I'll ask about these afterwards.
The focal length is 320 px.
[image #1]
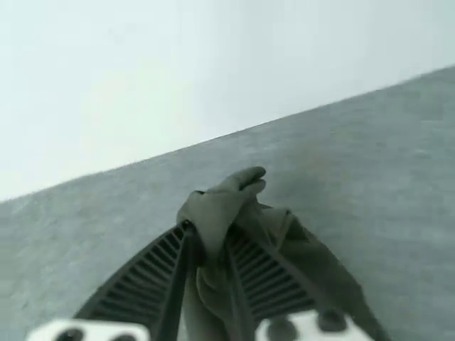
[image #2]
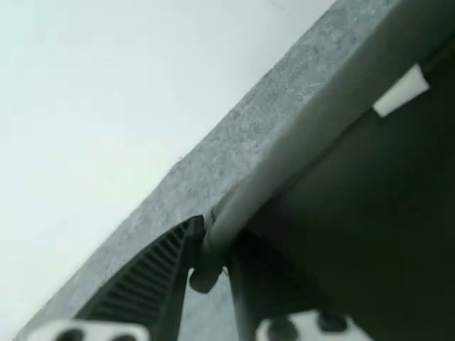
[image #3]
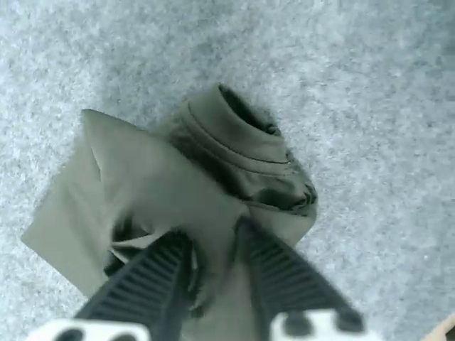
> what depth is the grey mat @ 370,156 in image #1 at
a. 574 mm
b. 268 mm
b.
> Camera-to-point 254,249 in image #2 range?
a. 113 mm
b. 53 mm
a.
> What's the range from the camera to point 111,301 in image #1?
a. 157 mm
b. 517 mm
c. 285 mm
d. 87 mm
d.
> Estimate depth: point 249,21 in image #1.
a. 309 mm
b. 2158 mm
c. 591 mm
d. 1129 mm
a.
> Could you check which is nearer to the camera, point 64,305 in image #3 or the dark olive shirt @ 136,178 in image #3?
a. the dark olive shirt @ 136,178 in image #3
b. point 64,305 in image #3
a.
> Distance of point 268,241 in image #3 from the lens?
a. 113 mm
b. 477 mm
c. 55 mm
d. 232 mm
a.
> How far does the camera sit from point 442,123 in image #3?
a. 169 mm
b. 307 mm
a.
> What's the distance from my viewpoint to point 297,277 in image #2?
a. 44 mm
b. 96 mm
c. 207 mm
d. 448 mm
b.
